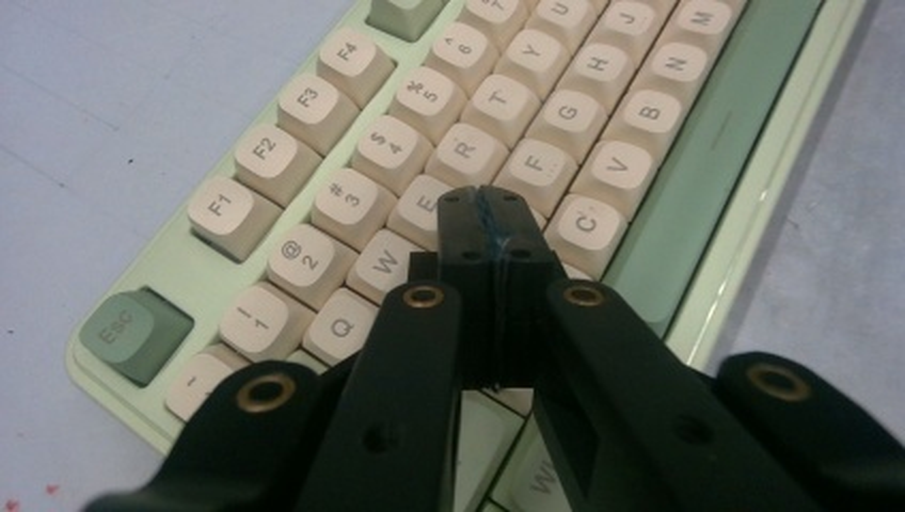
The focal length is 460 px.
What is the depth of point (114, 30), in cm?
21.2
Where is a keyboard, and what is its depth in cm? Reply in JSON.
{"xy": [737, 137], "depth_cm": 11.8}
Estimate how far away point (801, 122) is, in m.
0.127
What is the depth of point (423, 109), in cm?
12.7
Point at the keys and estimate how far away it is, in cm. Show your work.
Location: (534, 169)
Edge pixels: (510, 156), (565, 190)
Size in the image = √((565 - 510)² + (190 - 156)²) = 65 px
Actual size ≈ 1.7 cm
Depth = focal length · actual size / size in the image = 460 · 1.7 / 65 = 12.0 cm
